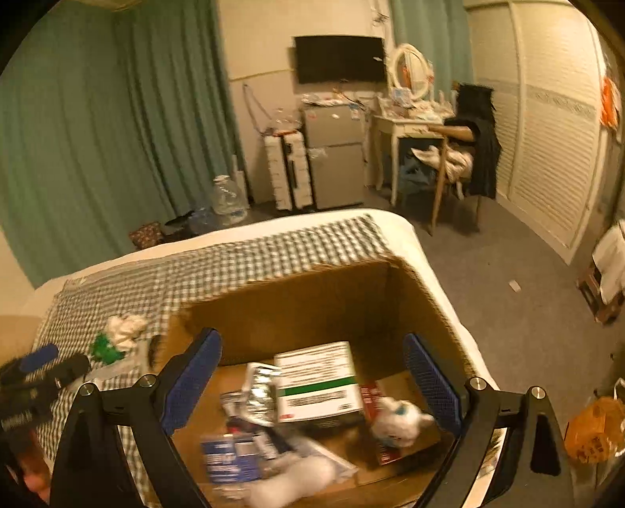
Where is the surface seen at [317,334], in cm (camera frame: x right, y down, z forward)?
(0.6, 10.1, 29.7)

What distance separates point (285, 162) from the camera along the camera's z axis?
1.620 metres

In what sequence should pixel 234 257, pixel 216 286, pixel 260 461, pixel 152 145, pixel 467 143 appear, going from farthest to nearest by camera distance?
pixel 152 145 > pixel 467 143 > pixel 234 257 > pixel 216 286 > pixel 260 461

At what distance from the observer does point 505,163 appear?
4.987 ft

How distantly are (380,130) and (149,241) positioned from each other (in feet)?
6.610

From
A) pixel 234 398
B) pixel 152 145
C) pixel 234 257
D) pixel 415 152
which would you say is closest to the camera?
pixel 234 398

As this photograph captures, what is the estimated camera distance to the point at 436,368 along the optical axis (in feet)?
0.250

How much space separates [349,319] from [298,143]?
1.508m

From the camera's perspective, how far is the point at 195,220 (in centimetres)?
165.6

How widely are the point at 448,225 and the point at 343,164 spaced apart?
2.906 ft

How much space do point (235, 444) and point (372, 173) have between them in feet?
6.977

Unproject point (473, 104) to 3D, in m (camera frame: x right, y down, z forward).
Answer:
(1.333, -1.262, 1.429)

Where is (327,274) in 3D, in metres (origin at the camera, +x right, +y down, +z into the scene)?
(0.015, 0.020, 0.248)

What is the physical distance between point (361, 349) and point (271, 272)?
24.3cm

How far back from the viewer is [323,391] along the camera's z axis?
0.209 m

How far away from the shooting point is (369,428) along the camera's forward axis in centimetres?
22.6

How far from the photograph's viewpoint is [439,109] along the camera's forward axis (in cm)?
159.6

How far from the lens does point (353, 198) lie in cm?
189.2

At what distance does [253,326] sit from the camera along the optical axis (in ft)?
0.893

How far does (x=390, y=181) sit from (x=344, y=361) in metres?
1.936

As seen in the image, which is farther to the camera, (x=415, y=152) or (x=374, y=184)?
(x=374, y=184)

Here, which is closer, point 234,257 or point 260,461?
point 260,461
